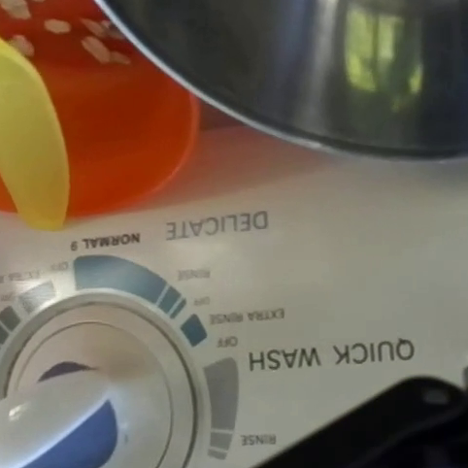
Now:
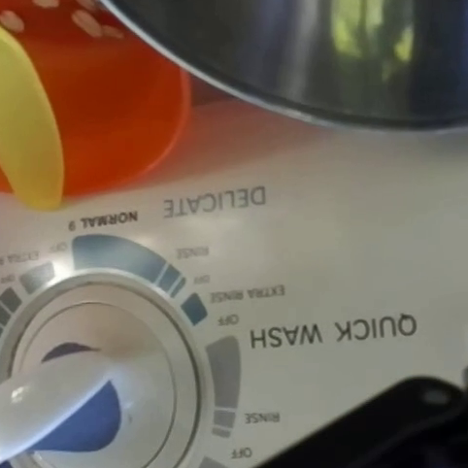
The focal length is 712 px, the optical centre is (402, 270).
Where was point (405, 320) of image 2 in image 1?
[403, 345]
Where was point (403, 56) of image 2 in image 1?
[413, 90]
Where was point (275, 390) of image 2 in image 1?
[272, 413]
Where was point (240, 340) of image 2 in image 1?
[238, 362]
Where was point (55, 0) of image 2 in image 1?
[67, 26]
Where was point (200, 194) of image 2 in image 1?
[203, 218]
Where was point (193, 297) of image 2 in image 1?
[193, 318]
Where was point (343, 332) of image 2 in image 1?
[341, 356]
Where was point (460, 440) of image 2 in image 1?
on the gripper
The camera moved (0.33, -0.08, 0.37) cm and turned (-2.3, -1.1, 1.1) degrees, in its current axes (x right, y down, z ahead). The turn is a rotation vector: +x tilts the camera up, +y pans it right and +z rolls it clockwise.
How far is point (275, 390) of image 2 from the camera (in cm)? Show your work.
Match in image 1: (272, 413)
Lens distortion: small
Without the rotation = (272, 413) rotated by (2.3, 1.1, -1.1) degrees = (289, 385)
Disparity in x = 289 - 275 = 14 px
Pixels from centre = 289 - 402 = -113 px
Depth = (focal length * move right - pixels from centre * move ahead) / disparity = (712 * 0.33 - (-113) * 0.37) / 14 = (234.96 - (-41.81)) / 14 = 276.77 / 14 = 19.8 cm
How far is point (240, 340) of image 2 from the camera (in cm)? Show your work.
Match in image 1: (238, 362)
Lens distortion: small
Without the rotation = (238, 362) rotated by (2.3, 1.1, -1.1) degrees = (255, 336)
Disparity in x = 255 - 240 = 15 px
Pixels from centre = 255 - 402 = -147 px
Depth = (focal length * move right - pixels from centre * move ahead) / disparity = (712 * 0.33 - (-147) * 0.37) / 15 = (234.96 - (-54.39)) / 15 = 289.35 / 15 = 19.3 cm
